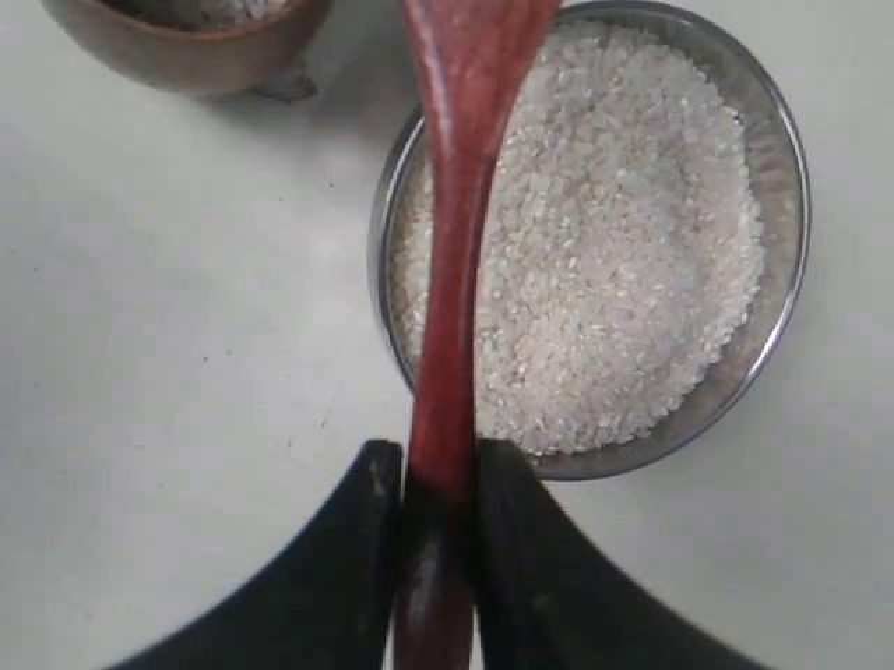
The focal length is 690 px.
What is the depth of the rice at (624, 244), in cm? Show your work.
Physical size ≈ 12.4 cm
Opposite edges: (584, 450), (663, 44)
Apparent size = √((663 - 584)² + (450 - 44)²) = 414 px
Depth = focal length · physical size / apparent size = 690 · 12.4 / 414 = 20.7 cm
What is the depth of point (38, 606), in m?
0.239
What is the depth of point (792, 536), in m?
0.342
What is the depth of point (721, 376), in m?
0.230
